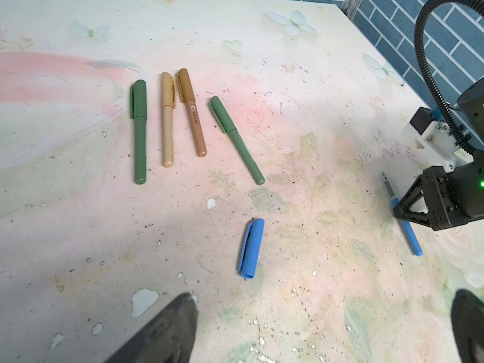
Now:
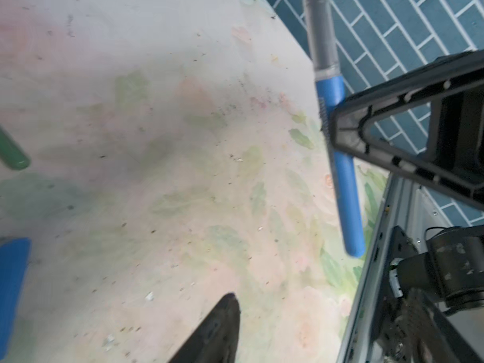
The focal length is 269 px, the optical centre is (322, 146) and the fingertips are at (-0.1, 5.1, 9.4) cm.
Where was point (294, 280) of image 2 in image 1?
[416, 302]
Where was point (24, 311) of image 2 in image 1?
[259, 258]
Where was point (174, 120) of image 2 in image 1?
[330, 163]
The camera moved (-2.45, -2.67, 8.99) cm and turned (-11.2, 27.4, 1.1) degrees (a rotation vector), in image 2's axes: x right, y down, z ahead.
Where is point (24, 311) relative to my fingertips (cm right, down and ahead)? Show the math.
Same point in image 1: (259, 258)
Lens distortion: small
With the camera's turn undone = (259, 258) rotated by (11.2, -27.4, -1.1) degrees = (105, 223)
Shift in y = 223 − 311 = -88 px
Pixels from centre = 223 − 146 = 77 px
Depth = (focal length × move down − pixels from centre × move ahead) ÷ shift = (269 × (-2.67) − 77 × 8.99) ÷ (-88) = (-718.23 − 692.23) ÷ (-88) = -1410.46 ÷ (-88) = 16.0 cm
Right of the camera ≈ -17.8 cm
Down from the camera ≈ 9.1 cm
Offset = (right, down, depth) − fingertips = (-17.8, 9.1, 16.0) − (-0.1, 5.1, 9.4) = (-17.7, 4.0, 6.6) cm
Between the fingers? no
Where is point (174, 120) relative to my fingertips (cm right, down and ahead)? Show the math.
Same point in image 1: (330, 163)
Lens distortion: small, but non-square pixels can throw off triangulation
Depth ≈ 28.1 cm
Right of the camera = (x − centre x) × depth ÷ focal length = (174 − 322) × 28.1 ÷ 269 = -15.5 cm
Down from the camera = (y − centre y) × depth ÷ focal length = (120 − 146) × 28.1 ÷ 269 = -2.7 cm
Offset = (right, down, depth) − fingertips = (-15.5, -2.7, 28.1) − (-0.1, 5.1, 9.4) = (-15.4, -7.8, 18.7) cm
Between the fingers? no
